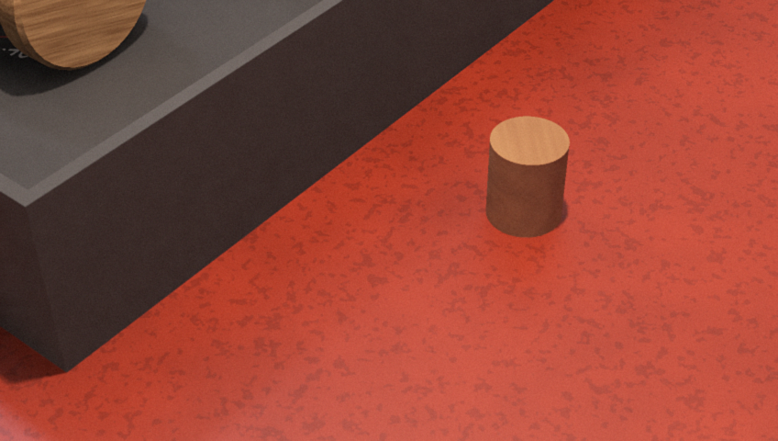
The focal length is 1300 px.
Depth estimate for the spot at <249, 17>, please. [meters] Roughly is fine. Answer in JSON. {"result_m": 0.61}
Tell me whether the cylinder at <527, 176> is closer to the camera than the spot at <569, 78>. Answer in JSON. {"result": true}
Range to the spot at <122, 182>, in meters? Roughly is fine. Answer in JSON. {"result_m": 0.43}
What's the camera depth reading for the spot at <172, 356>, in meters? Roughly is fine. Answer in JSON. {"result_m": 0.45}
